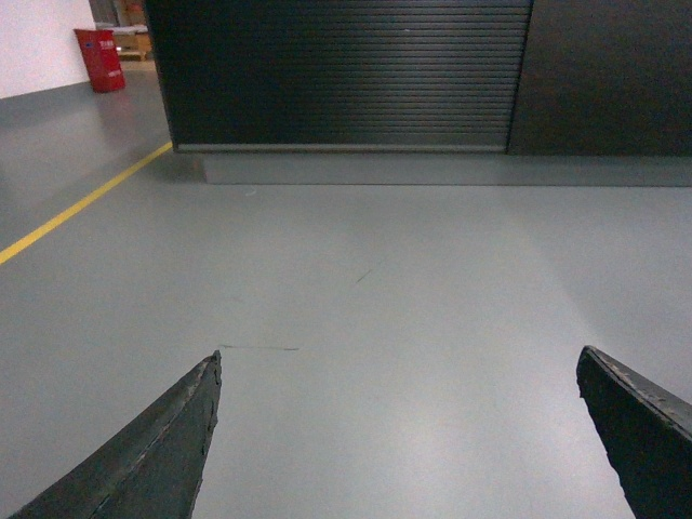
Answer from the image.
(1) How far away does the spot at (514, 82) sit from the point where this was shot? I need it in cm.
Solution: 154.1
(2) How far away does the spot at (325, 112) sit from the point where this was shot? I need it in cm.
Solution: 164.8
(3) How far away does the spot at (119, 496) sit from the point where this was shot? I need it in cm.
Solution: 6.4
(4) How far away does the spot at (425, 87) sit from the point where this was shot? I need it in cm.
Solution: 157.7
(5) How far away does the spot at (158, 458) sit from the point where this was shot? I need it in cm.
Solution: 7.3
(6) How far away does the spot at (440, 463) sit from the point where this was shot? I need it in cm.
Solution: 72.7
(7) What's the distance from my viewpoint to the spot at (276, 479)? I need it in cm.
Solution: 70.0
(8) I want to know how far the spot at (514, 82) is from the spot at (440, 463). I need it in cm.
Solution: 135.0
